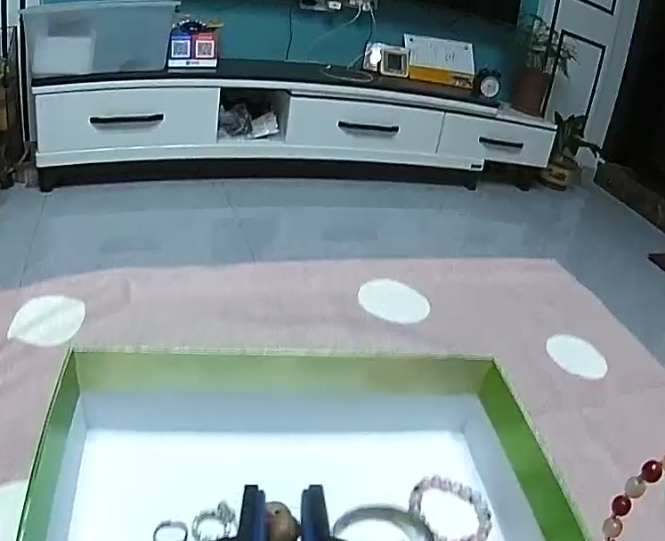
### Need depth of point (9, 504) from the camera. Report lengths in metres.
About 0.265 metres from the camera.

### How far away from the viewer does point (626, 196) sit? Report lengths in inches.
Roughly 103.5 inches from the viewpoint.

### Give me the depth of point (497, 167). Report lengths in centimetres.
Maybe 234.8 centimetres.

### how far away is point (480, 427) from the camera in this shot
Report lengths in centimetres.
Estimated at 36.0 centimetres.

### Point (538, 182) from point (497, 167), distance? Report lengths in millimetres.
About 352 millimetres apart.

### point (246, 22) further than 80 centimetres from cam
Yes

